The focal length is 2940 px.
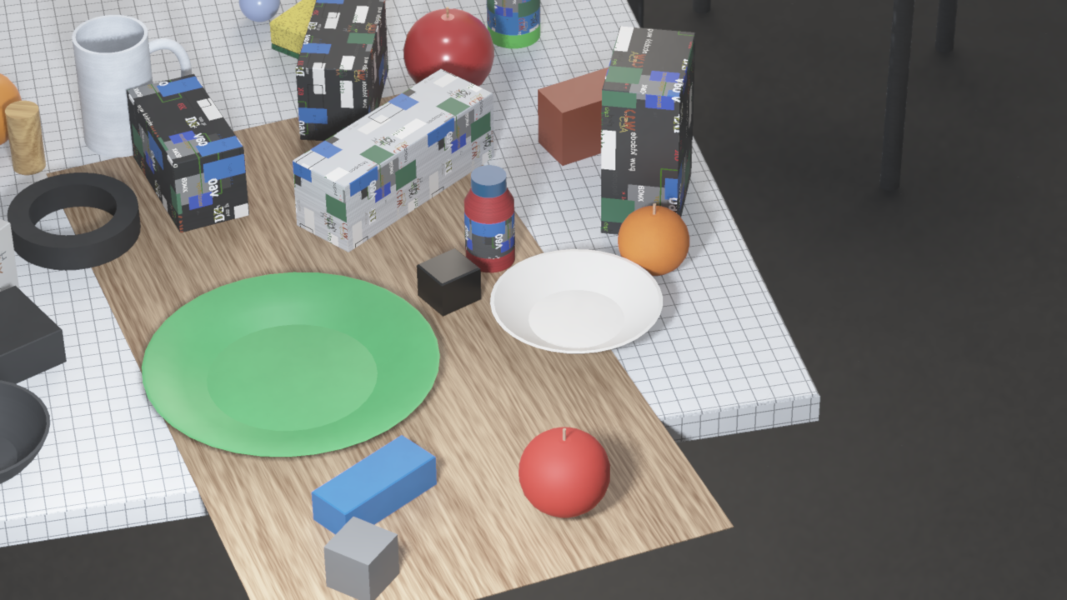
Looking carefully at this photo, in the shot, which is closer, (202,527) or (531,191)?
(531,191)

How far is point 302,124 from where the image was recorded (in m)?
2.657

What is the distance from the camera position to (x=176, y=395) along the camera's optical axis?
235.4cm

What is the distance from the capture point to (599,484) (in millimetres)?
2223

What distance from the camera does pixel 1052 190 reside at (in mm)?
4144

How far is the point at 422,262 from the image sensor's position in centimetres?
245.8

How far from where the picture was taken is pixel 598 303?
246.2cm

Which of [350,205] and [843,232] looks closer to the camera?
[350,205]

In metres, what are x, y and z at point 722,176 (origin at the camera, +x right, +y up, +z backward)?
(0.268, 0.176, -4.179)

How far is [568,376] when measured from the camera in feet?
7.845

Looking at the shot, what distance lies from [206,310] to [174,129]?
197 millimetres

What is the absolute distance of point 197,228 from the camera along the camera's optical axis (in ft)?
8.395

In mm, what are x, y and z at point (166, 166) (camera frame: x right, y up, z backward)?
(-317, 115, -2536)

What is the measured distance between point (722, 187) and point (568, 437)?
1.960m

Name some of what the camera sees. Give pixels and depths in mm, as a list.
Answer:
- box [393, 159]: 2526 mm
- plate [290, 364]: 2400 mm

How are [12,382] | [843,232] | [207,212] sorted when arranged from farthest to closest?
1. [843,232]
2. [207,212]
3. [12,382]

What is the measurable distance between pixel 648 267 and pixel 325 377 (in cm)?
29.5

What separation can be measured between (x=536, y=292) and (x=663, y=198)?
0.468 ft
